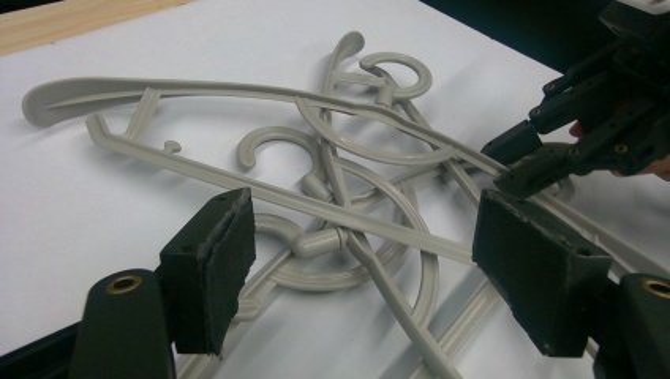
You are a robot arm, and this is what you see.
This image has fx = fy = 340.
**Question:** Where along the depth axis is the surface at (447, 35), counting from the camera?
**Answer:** Depth: 423 millimeters.

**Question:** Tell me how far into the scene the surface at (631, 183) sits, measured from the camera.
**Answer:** Its depth is about 313 millimeters.

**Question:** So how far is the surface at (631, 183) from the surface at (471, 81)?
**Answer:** Around 177 millimeters, point to point.

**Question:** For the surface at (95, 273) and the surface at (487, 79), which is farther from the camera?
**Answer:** The surface at (487, 79) is further.

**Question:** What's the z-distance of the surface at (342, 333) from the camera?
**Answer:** It's roughly 181 millimeters from the lens.

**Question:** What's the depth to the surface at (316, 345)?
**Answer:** Looks like 175 millimeters.

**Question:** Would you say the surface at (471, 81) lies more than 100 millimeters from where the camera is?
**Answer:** Yes

